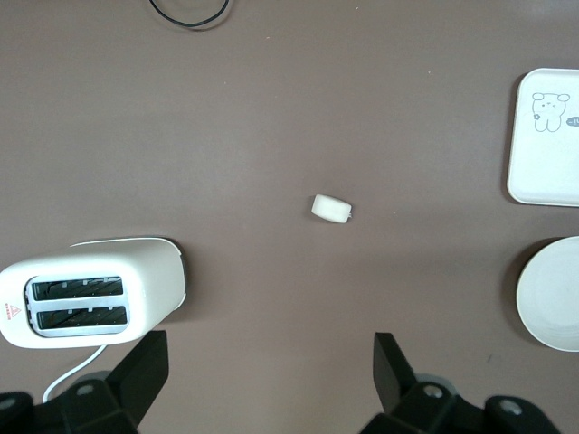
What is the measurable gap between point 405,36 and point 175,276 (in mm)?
555

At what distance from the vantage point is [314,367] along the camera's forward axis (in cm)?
63.7

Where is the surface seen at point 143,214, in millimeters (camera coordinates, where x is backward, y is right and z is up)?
(-623, -266, 11)

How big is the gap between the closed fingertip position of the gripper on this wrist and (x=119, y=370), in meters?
0.068

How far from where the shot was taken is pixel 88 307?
0.506m

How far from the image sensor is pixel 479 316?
61.8 centimetres

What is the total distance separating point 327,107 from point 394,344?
0.520m

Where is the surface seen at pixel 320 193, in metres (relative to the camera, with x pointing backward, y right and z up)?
(-0.610, 0.049, 0.047)

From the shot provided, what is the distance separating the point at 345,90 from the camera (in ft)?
1.941

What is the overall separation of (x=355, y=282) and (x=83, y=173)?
0.522 m

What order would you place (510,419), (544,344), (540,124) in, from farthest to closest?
(544,344) → (540,124) → (510,419)

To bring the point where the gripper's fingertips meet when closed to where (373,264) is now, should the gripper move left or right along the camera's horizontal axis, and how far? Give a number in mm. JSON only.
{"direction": "right", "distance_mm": 152}

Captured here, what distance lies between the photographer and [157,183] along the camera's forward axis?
2.026 ft

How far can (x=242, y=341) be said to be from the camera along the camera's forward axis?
0.638 meters

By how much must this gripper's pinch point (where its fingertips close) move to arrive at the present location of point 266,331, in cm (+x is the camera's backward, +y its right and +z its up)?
(-47.0, -3.7, -13.8)

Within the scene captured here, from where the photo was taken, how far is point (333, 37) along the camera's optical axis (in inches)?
23.01

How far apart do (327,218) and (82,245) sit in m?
0.429

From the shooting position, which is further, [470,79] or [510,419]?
[470,79]

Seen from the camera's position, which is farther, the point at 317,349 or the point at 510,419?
the point at 317,349

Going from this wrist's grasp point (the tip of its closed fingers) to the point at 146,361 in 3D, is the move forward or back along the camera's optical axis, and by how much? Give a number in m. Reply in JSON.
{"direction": "back", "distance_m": 0.034}

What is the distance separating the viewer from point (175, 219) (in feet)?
2.041

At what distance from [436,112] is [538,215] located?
0.251 metres

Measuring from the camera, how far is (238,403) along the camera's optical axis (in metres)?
0.649

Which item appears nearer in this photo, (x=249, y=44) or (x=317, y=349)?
(x=249, y=44)

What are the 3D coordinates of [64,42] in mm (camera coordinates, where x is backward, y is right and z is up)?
(-601, -394, 309)

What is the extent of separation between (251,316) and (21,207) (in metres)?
0.462

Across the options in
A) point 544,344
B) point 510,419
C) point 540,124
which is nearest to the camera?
point 510,419
